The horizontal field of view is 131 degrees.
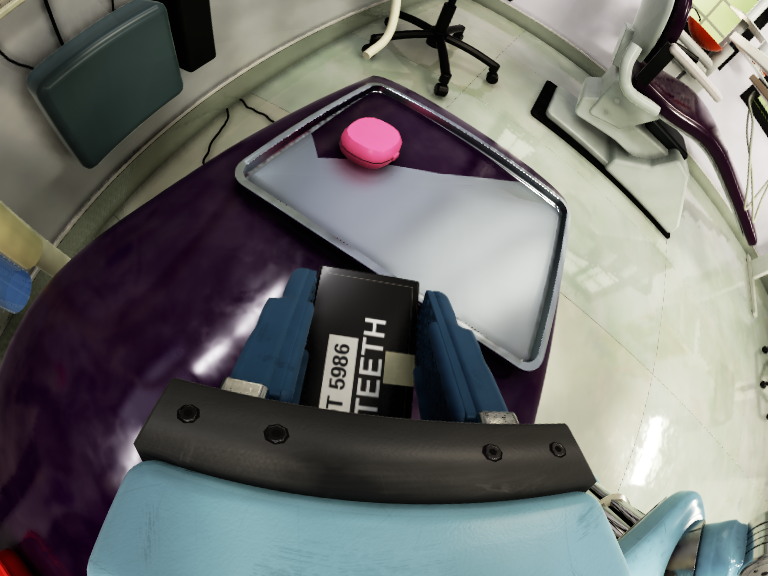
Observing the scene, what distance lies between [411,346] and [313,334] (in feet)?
0.143

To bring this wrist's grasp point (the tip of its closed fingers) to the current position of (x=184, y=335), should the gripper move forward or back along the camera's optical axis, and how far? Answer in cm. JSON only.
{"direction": "forward", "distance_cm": 7.6}

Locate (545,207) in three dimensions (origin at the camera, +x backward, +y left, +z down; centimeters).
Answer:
(-45.8, -24.4, -12.2)

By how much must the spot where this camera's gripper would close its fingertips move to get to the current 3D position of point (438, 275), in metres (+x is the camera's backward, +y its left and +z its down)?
(-0.182, -0.063, -0.021)

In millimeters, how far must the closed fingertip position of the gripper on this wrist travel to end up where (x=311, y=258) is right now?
166

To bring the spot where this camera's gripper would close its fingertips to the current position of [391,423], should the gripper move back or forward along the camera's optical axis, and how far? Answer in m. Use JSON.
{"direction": "back", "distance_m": 0.089}

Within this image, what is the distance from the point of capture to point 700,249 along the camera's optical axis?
52.51 inches

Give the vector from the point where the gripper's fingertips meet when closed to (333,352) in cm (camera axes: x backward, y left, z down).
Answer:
(1.3, 1.4, 1.9)

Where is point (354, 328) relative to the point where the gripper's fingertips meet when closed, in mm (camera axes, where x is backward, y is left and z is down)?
(6, 5, 9)

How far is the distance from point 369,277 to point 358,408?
61 mm

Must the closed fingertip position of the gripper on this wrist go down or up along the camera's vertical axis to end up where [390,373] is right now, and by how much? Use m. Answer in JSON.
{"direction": "down", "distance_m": 0.028}

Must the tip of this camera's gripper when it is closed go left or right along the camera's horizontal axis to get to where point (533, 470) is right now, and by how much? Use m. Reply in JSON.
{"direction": "right", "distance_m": 0.039}

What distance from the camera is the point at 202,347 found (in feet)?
0.756

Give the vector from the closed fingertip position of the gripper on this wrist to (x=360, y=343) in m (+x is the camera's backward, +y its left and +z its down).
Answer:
(0.009, 0.002, 0.016)

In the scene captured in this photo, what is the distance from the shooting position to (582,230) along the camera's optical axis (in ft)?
3.506

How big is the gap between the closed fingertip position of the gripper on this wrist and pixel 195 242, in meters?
0.209

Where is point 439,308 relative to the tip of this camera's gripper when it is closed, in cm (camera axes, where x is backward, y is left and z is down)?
(1.7, -3.1, 0.0)

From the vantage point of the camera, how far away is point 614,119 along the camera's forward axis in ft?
3.461

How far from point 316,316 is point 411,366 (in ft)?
0.155

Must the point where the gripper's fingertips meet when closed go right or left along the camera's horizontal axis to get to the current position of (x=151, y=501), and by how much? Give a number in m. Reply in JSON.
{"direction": "left", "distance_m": 0.027}
